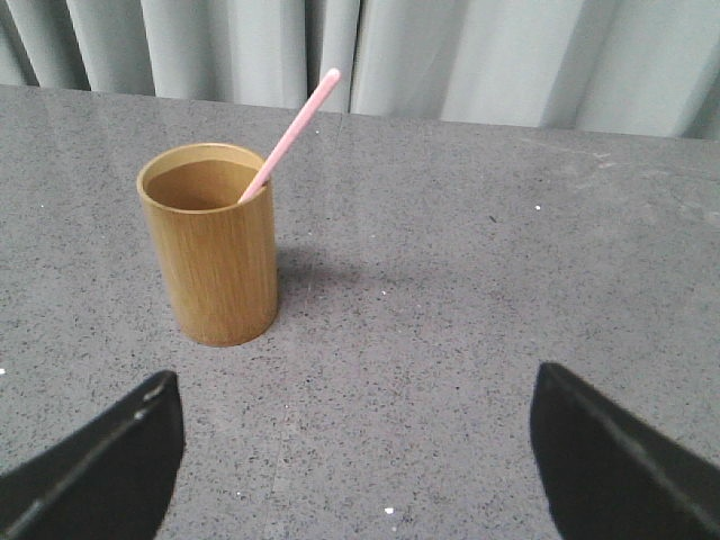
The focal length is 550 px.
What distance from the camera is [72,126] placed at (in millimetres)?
632

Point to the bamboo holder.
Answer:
[210,245]

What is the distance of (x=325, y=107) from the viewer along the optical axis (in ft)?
2.266

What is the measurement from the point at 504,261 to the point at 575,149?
23.6cm

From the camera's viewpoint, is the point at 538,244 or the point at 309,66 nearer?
the point at 538,244

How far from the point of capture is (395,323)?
443 millimetres

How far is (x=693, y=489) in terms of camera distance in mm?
70

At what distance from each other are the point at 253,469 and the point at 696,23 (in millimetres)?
642

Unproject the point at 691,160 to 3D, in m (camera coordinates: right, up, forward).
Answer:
(0.391, 0.113, 0.653)

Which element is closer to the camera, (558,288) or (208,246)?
(208,246)

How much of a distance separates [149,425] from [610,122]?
29.22 inches

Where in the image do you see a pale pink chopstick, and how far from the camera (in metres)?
(291, 132), 0.318 metres

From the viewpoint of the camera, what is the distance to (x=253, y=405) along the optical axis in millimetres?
381

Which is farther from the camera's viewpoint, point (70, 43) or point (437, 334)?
point (70, 43)

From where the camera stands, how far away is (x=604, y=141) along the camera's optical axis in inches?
26.54

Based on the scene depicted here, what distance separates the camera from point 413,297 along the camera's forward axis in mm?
465

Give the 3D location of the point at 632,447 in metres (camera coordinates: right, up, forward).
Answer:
(0.040, -0.028, 0.081)

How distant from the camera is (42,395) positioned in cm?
37.9

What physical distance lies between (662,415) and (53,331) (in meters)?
0.446
